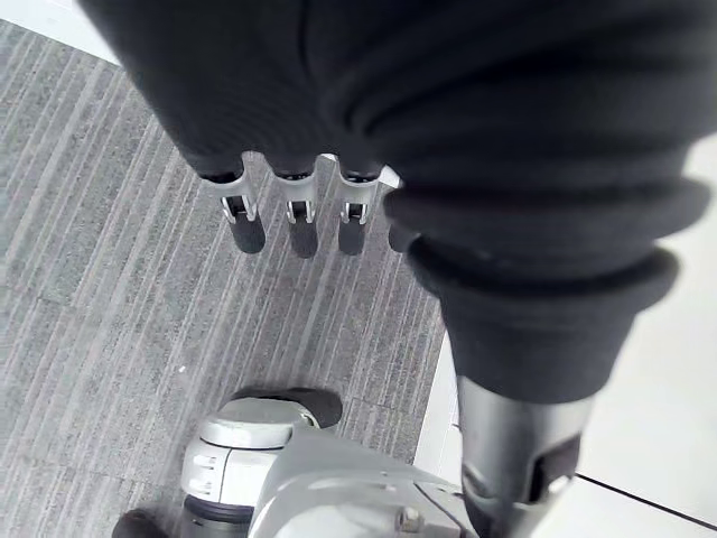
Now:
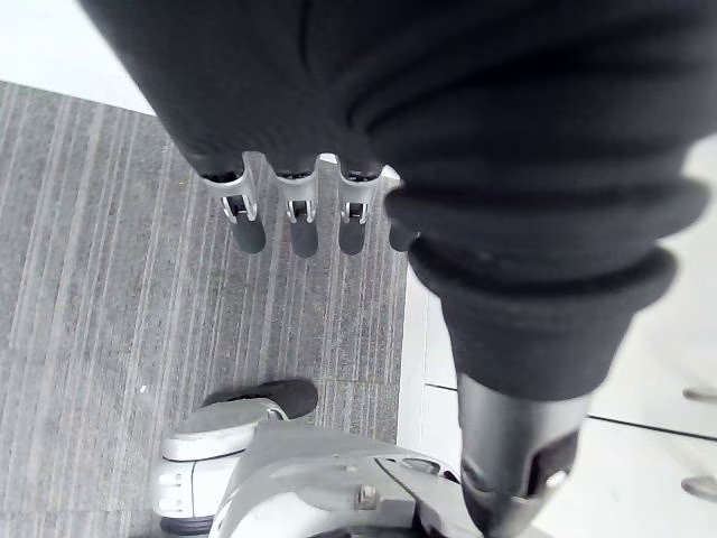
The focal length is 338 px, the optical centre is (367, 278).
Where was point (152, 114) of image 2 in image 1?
hidden
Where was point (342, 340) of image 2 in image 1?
[375, 361]
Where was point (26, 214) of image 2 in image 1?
[114, 186]
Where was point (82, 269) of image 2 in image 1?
[151, 247]
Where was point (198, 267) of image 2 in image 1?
[255, 265]
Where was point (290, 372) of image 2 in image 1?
[320, 382]
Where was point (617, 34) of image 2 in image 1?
on the gripper
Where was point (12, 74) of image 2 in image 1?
hidden
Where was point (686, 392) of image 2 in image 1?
out of view
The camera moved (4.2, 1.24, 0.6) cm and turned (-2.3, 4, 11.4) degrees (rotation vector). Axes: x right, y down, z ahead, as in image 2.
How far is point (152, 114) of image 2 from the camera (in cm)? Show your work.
Match in image 1: hidden, so can't triangulate
Depth: about 53.6 cm
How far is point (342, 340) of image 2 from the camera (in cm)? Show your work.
Match in image 1: (375, 361)
Lens distortion: small
Without the rotation = (375, 361) rotated by (2.3, -4, -11.4) degrees = (366, 346)
Parallax in x = 366 - 342 = 24 px
Pixels from centre = 366 - 367 = -1 px
Depth = (focal length * move right - pixels from centre * move ahead) / parallax = (338 * 4.2 - (-1) * 0.6) / 24 = (1419.6 - (-0.6)) / 24 = 1420.2 / 24 = 59.2 cm
